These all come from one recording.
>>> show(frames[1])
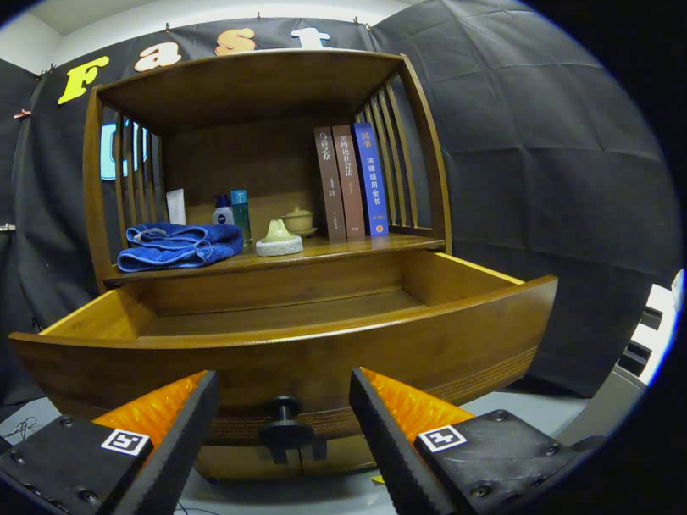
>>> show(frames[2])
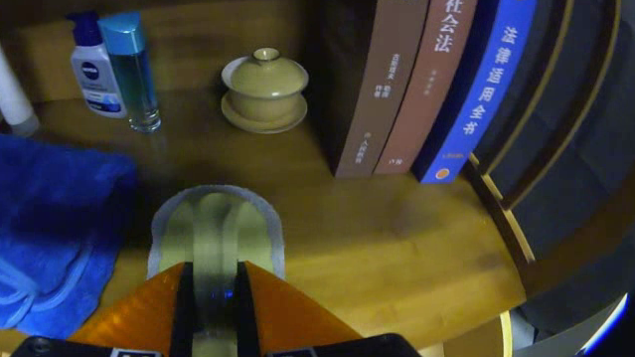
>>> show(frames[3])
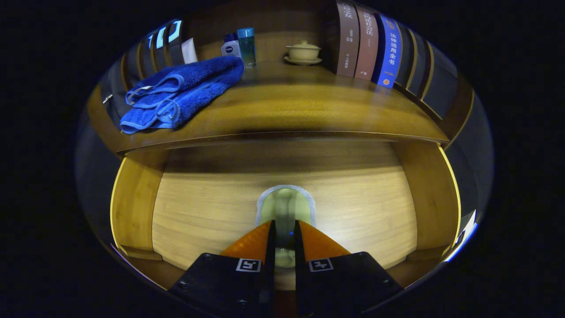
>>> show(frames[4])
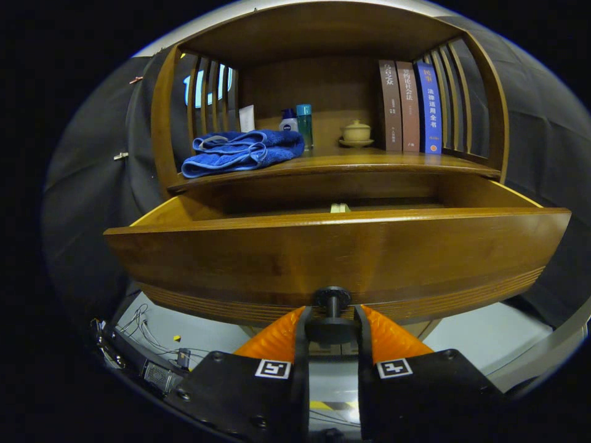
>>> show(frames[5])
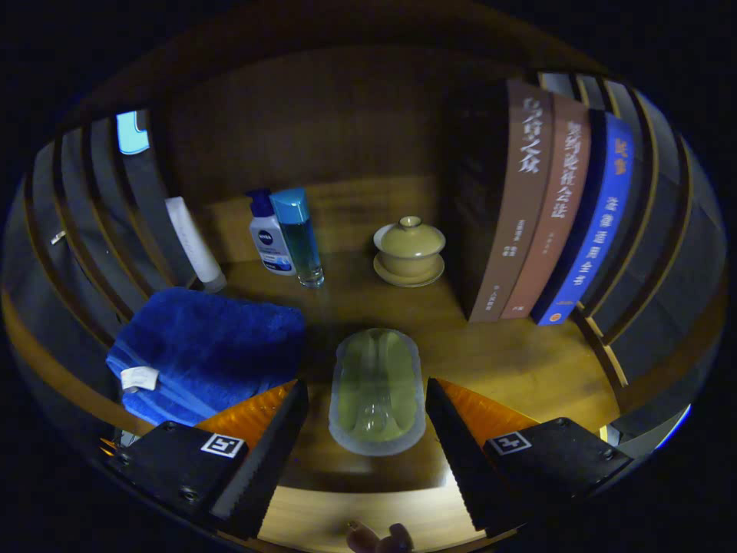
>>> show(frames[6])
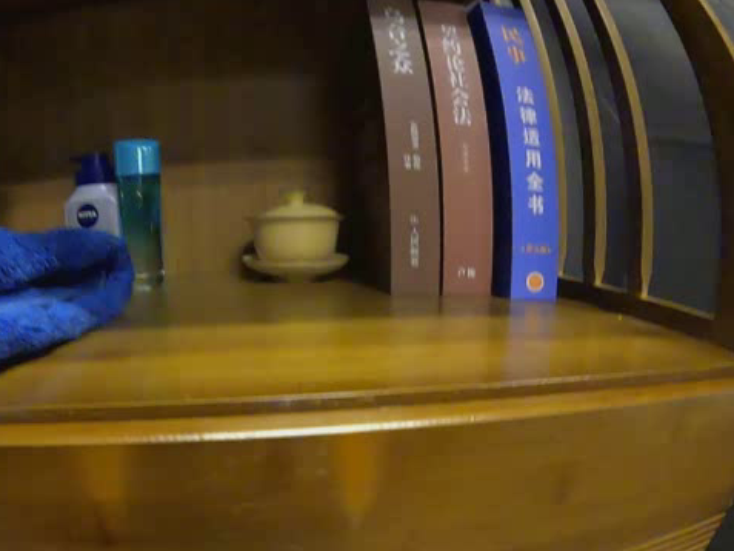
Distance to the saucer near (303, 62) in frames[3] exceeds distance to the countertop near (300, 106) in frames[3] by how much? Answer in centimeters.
10.2 centimetres
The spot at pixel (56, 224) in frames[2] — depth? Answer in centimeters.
15.1 centimetres
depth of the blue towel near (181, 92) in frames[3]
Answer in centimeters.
11.1 centimetres
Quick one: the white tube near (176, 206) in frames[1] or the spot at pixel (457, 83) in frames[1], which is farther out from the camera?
the spot at pixel (457, 83) in frames[1]
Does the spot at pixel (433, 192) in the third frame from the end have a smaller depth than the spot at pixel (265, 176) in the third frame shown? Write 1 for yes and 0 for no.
0
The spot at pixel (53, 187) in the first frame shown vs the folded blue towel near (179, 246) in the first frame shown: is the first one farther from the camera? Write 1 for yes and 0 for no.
1
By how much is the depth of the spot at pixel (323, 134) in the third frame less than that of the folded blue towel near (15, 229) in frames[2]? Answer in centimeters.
2.4 centimetres
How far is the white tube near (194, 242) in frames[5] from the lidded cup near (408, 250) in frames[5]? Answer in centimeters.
26.2 centimetres
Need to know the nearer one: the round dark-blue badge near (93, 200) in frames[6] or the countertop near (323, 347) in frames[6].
the countertop
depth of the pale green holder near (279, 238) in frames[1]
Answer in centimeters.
39.8 centimetres
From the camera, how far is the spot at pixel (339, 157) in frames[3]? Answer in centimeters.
21.6 centimetres
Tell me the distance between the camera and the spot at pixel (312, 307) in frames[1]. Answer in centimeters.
45.8 centimetres
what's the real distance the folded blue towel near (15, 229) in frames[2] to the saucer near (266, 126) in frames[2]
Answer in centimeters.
23.5 centimetres
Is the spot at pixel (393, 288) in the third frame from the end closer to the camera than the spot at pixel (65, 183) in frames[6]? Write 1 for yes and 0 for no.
1
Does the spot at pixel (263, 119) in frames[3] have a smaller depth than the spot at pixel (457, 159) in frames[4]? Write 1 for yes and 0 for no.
1
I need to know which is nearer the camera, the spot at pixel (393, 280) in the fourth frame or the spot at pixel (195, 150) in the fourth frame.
the spot at pixel (393, 280) in the fourth frame
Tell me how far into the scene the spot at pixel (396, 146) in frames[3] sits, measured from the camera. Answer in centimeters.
21.3 centimetres
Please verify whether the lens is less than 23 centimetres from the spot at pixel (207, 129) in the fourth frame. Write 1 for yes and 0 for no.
0
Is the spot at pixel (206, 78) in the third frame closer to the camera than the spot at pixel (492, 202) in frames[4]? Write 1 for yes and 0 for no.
1
